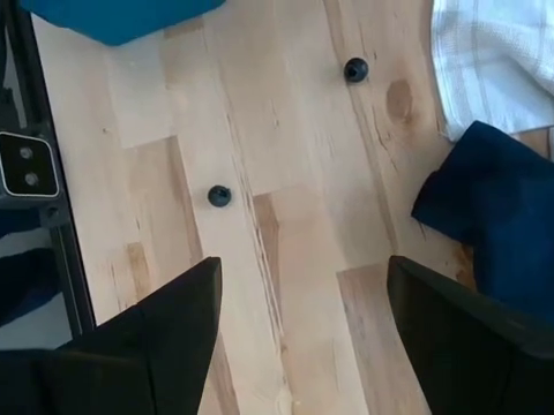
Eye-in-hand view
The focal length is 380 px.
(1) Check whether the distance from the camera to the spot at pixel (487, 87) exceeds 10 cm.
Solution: yes
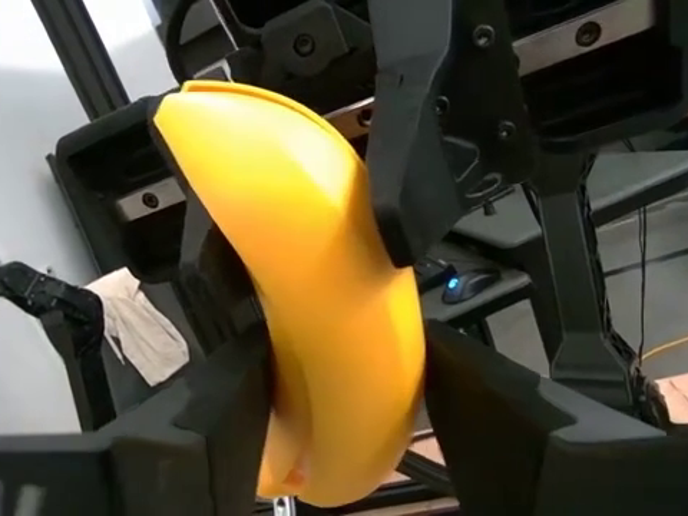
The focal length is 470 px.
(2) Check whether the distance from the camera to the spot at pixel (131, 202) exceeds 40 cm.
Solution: no
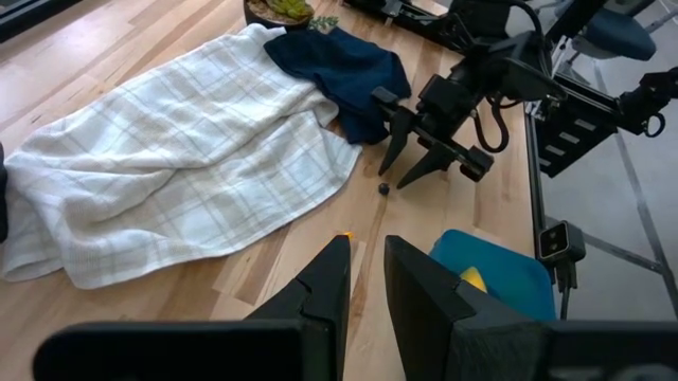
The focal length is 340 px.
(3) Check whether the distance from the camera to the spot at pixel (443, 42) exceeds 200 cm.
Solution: no
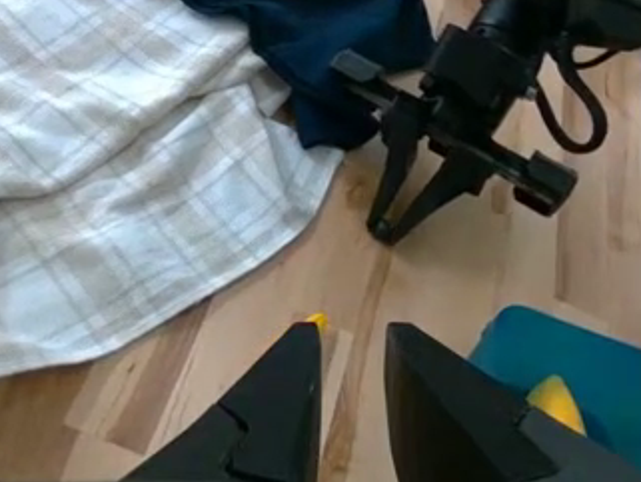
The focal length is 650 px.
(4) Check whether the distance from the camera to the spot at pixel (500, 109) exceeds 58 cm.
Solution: no
